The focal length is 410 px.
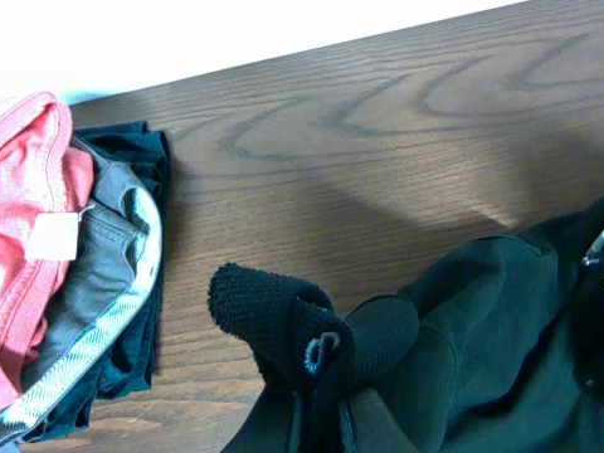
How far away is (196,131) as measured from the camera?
43.7cm

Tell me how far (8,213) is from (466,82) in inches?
16.69

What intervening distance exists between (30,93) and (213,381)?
0.846 ft

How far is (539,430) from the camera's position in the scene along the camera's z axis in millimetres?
285

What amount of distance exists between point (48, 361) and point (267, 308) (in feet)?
0.833

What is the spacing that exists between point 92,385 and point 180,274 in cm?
11.7

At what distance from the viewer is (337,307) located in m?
0.357

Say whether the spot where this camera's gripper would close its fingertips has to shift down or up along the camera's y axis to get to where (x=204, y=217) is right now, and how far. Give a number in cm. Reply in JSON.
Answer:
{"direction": "up", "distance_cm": 4.3}

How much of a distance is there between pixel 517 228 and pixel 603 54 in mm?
227

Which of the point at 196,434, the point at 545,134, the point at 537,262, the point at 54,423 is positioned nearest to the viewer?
the point at 54,423

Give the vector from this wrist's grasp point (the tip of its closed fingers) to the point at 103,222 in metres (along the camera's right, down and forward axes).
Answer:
(-0.147, -0.037, 0.208)

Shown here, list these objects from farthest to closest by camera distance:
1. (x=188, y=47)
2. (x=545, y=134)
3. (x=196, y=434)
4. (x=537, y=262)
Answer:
(x=188, y=47), (x=545, y=134), (x=196, y=434), (x=537, y=262)

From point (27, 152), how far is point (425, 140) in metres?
0.339

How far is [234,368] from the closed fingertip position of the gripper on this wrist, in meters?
0.276

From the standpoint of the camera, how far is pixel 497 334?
294 millimetres

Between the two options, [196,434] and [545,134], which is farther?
[545,134]

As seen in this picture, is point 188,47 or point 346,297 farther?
point 188,47

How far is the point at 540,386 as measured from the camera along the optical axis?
0.288 metres

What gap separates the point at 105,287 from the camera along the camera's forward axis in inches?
12.34

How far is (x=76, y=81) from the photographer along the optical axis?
440mm

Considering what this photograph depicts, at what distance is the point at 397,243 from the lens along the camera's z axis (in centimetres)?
37.0

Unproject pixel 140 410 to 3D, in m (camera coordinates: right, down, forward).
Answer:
(-0.135, 0.154, 0.346)

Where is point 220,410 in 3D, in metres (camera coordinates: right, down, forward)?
(-0.067, 0.152, 0.339)

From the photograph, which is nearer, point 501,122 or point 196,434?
point 196,434

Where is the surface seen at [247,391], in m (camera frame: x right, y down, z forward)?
(-0.045, 0.138, 0.342)

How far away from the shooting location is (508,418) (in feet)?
0.929

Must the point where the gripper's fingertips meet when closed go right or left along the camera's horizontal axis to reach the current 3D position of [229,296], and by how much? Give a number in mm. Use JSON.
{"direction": "left", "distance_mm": 19}
